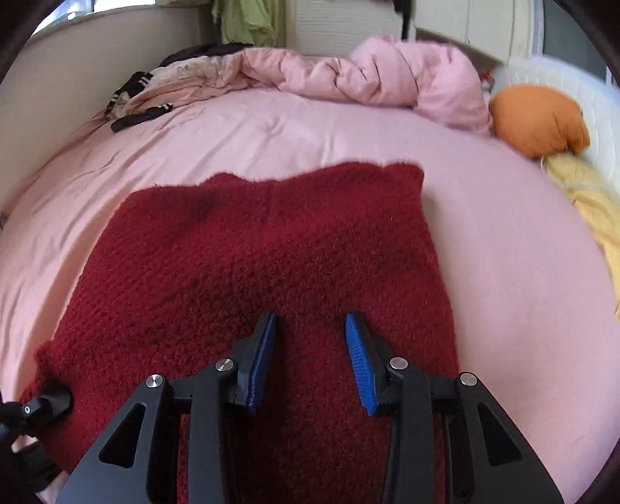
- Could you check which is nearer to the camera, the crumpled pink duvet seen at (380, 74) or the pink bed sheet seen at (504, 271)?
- the pink bed sheet
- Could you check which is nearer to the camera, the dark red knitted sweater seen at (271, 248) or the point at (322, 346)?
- the point at (322, 346)
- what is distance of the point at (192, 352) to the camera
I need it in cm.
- ~9.6 cm
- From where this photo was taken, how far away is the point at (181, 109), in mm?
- ~528 mm
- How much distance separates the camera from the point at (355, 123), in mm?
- ~423 mm
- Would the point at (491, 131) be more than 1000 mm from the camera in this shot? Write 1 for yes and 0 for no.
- 0
